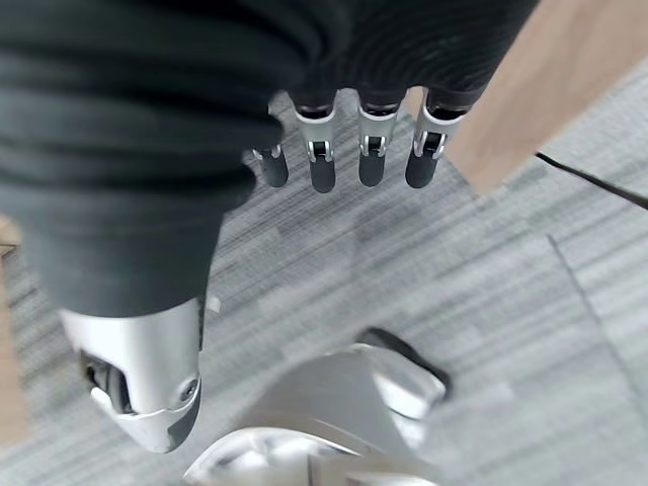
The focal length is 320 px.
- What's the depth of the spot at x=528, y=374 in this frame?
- 54.5 cm
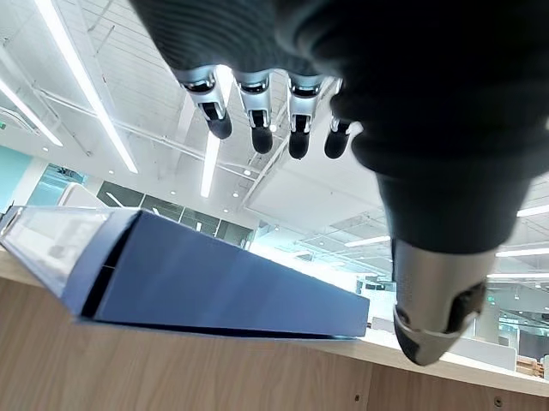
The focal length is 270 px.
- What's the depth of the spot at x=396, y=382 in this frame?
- 39.2 cm
